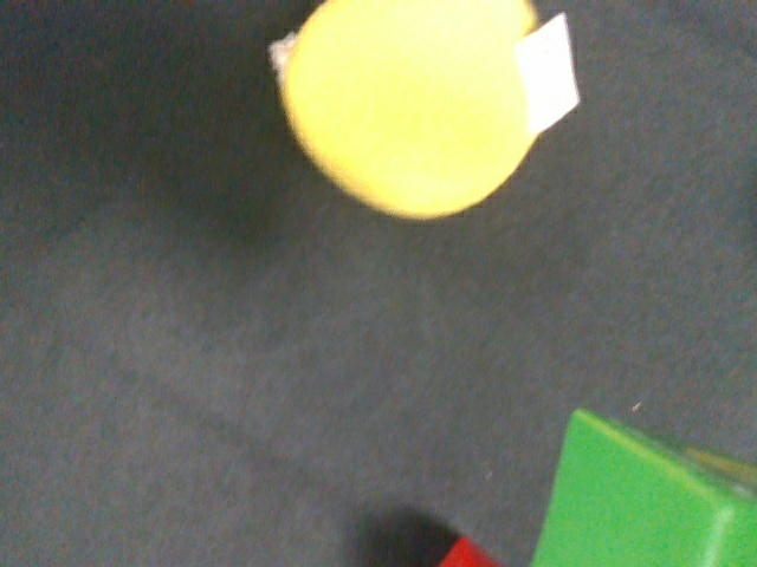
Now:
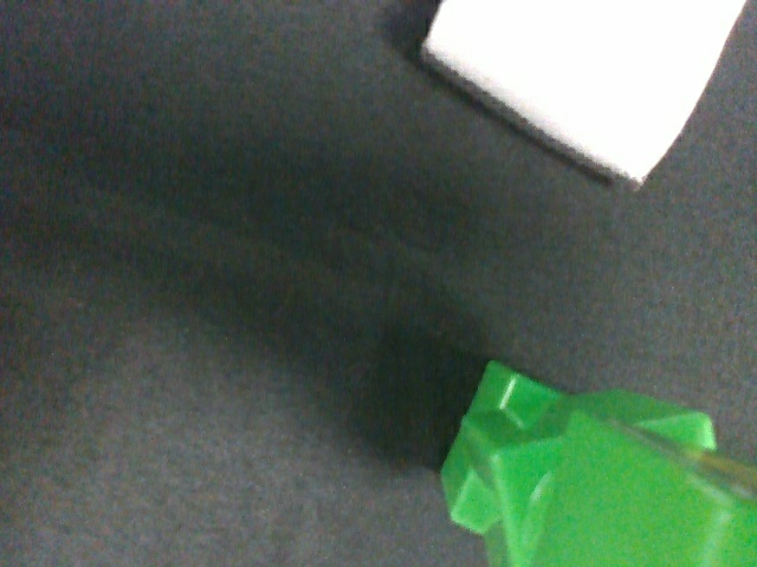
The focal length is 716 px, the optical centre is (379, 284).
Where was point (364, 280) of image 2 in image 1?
out of view
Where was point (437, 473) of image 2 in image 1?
out of view
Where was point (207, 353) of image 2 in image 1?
[706, 177]
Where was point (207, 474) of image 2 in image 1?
[684, 269]
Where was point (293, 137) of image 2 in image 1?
out of view
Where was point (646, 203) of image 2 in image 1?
out of view
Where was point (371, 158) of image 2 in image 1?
out of view
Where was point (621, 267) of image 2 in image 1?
out of view
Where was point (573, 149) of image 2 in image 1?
out of view
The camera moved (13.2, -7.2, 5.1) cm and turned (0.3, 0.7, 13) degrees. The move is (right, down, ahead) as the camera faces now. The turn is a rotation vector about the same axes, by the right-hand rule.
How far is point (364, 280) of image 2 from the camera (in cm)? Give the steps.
In image 1: out of view, so can't triangulate
Estimated depth ≈ 17.7 cm
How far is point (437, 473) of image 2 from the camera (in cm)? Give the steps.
In image 1: out of view, so can't triangulate
Estimated depth ≈ 17.7 cm
